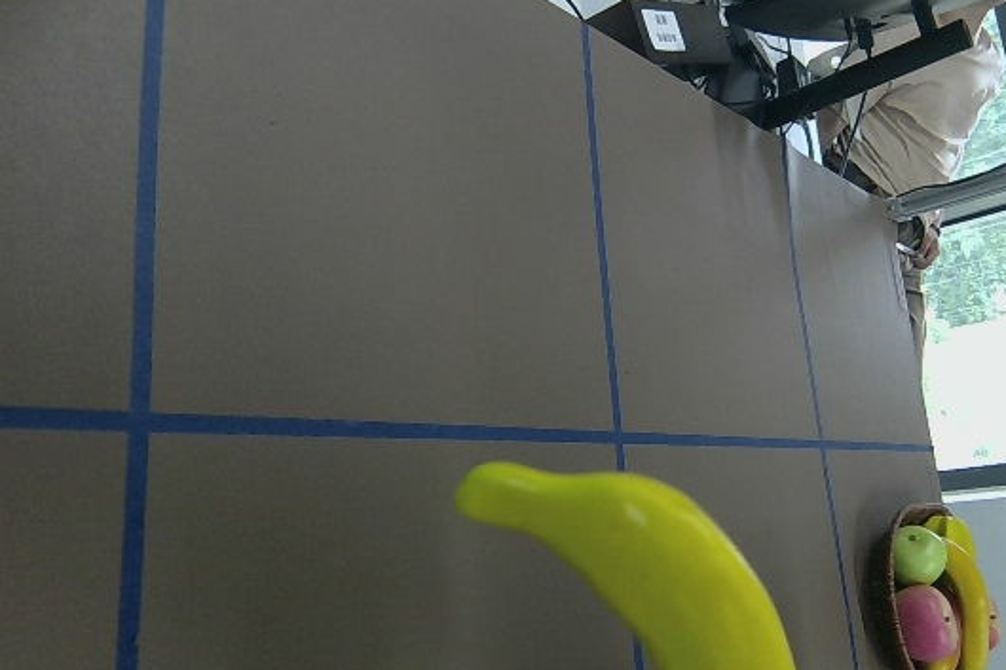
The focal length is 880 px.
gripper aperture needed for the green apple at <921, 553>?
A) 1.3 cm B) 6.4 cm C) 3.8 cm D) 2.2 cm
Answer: B
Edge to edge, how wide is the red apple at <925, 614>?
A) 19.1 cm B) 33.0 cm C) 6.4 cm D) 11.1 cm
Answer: C
